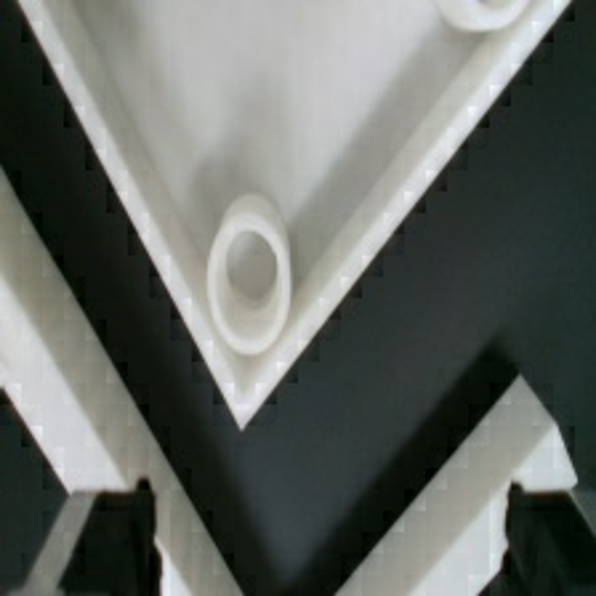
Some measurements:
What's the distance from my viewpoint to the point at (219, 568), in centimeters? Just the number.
20.2
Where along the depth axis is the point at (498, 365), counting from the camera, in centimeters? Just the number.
20.4
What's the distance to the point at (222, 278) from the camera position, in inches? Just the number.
6.6
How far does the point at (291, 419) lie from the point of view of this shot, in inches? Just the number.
8.0
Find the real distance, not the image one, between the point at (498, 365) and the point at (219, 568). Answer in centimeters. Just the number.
14.5
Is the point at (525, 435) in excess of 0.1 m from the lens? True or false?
True.
